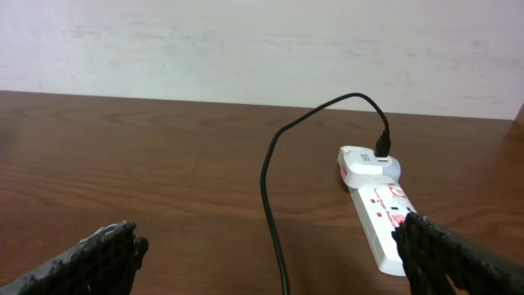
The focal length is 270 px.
Query: You're trying to reach the white adapter at (368, 162). Move left or right?
Result: right
Query: Along the approach vector, what's the offset from the TCP to the white adapter at (368, 162) (cm)? Just the number.
Result: 24.7
